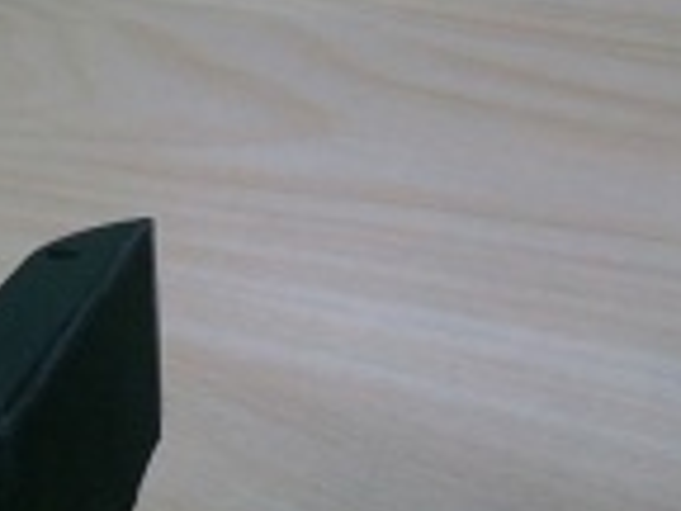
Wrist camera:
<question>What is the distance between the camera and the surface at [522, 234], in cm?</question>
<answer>16.6cm</answer>
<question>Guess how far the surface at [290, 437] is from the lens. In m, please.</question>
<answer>0.153m</answer>
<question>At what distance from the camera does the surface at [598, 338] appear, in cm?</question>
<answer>15.1cm</answer>
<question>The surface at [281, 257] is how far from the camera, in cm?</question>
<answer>17.6cm</answer>
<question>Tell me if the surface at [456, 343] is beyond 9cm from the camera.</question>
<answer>Yes</answer>
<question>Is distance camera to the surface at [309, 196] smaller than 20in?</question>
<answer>Yes</answer>
